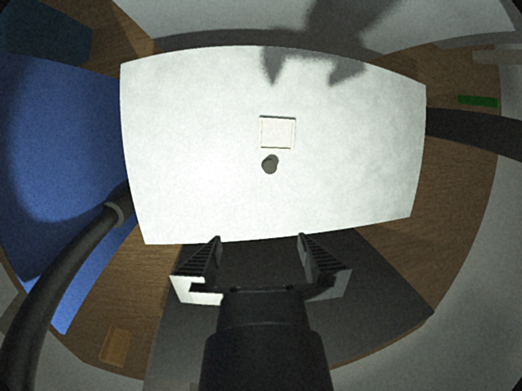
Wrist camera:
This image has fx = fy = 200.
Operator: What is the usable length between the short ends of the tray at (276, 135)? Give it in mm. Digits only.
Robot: 80
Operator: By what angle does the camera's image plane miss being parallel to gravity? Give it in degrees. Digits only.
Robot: 68
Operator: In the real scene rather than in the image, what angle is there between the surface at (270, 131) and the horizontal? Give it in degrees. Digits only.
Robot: 0
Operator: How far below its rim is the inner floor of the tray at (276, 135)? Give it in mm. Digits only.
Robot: 11
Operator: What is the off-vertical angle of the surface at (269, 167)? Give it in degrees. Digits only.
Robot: 90
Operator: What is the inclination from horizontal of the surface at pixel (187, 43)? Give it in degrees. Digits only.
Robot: 90
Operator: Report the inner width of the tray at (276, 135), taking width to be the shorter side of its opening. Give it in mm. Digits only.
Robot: 71
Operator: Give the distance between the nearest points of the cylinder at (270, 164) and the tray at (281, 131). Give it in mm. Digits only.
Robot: 21
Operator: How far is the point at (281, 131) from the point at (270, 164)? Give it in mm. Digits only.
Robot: 93
